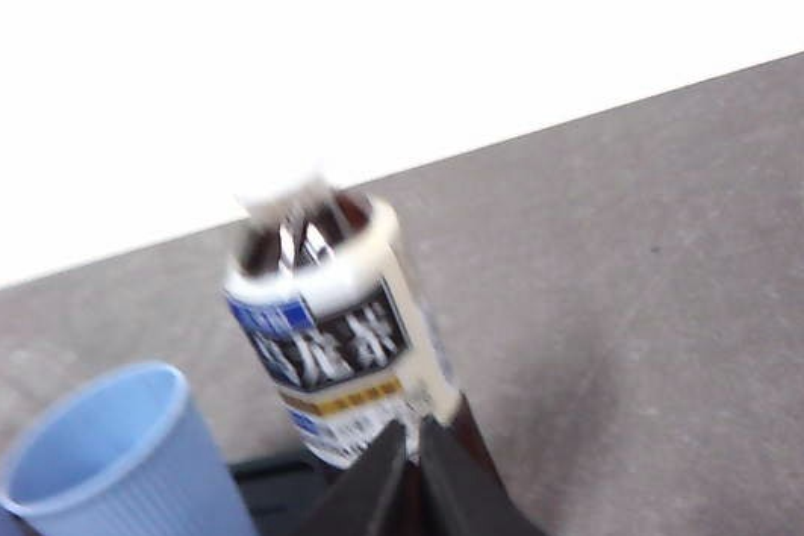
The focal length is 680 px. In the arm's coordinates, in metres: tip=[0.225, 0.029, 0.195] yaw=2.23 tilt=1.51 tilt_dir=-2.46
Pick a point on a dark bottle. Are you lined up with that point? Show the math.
Dark bottle: pixel (330, 333)
Where the gripper would land, going straight down: below the image
Gap right in the image ≈ -0.032 m
Gap up in the image ≈ 0.082 m
Image right, in the arm's axes = (cos(yaw), sin(yaw)) = (cos(2.23), sin(2.23)) = (-0.612, 0.790)
Image up, in the arm's axes = (-sin(yaw), cos(yaw)) = (-0.790, -0.612)
Move = gap right · image right + gap up · image up = -0.032 · (-0.612, 0.790) + 0.082 · (-0.790, -0.612) = (-0.045, -0.075) m
New position = tip + move = (0.225, 0.029) + (-0.045, -0.075) = (0.180, -0.046) m
Length of the move = √((-0.045)² + (-0.075)²) = 0.087 m
Lined up (within 0.02 m)? 0.087 ≥ 0.02, so no
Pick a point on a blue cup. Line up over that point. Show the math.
Blue cup: pixel (124, 482)
Where the gripper would land, going straight down: below the image
Gap right in the image ≈ -0.139 m
Gap up in the image ≈ 0.104 m
Image right, in the arm's axes = (cos(yaw), sin(yaw)) = (cos(2.23), sin(2.23)) = (-0.612, 0.790)
Image up, in the arm's axes = (-sin(yaw), cos(yaw)) = (-0.790, -0.612)
Move = gap right · image right + gap up · image up = -0.139 · (-0.612, 0.790) + 0.104 · (-0.790, -0.612) = (0.003, -0.173) m
New position = tip + move = (0.225, 0.029) + (0.003, -0.173) = (0.228, -0.144) m
Length of the move = √(0.003² + (-0.173)²) = 0.173 m
Lined up already (within 0.02 m)? 0.173 ≥ 0.02, so no
